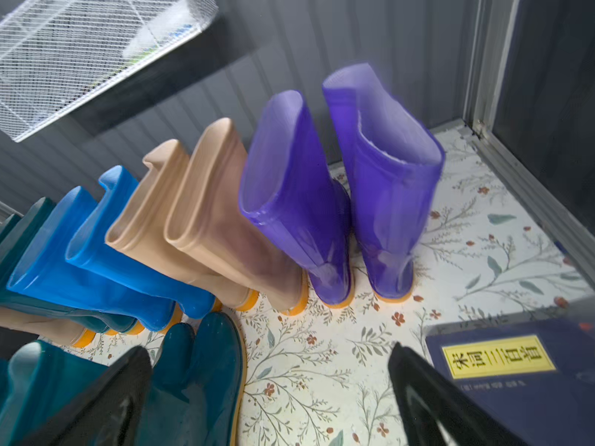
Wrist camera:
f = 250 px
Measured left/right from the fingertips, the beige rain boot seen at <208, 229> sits 0.06 m left.
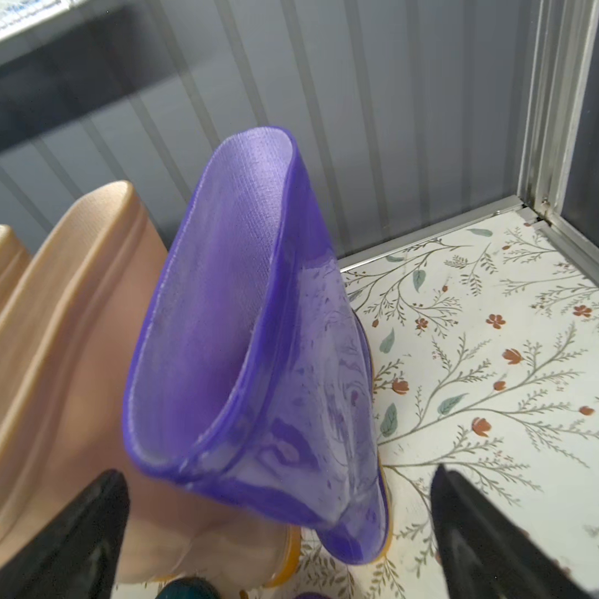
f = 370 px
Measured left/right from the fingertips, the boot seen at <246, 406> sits 0.01 m left.
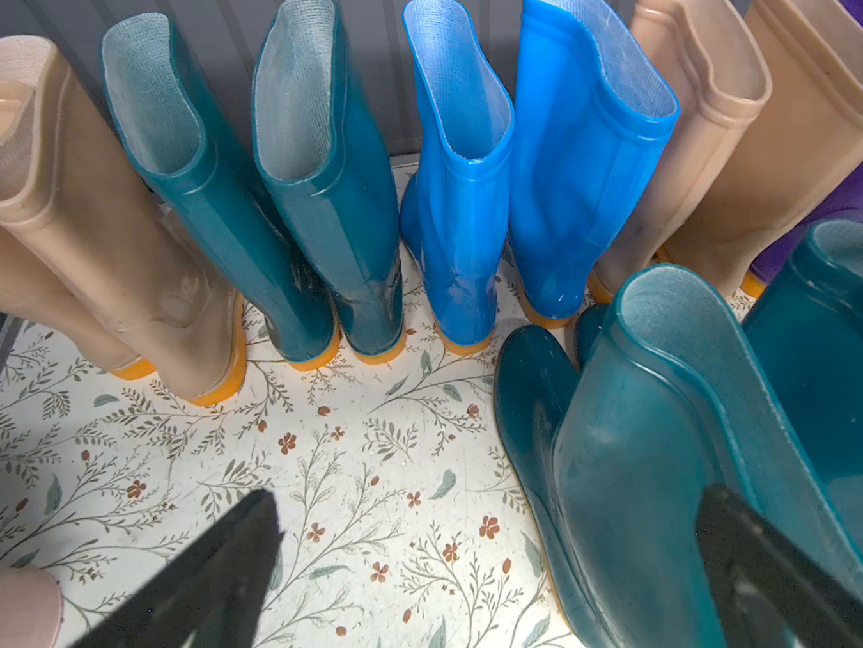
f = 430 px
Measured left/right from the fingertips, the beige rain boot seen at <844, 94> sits 0.23 m right.
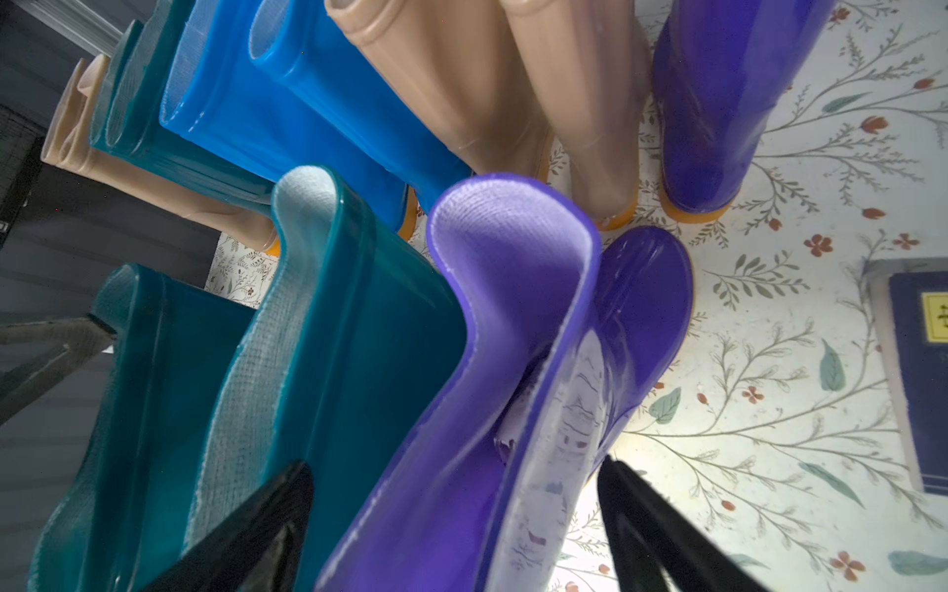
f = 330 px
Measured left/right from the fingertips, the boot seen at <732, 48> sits 0.12 m right.
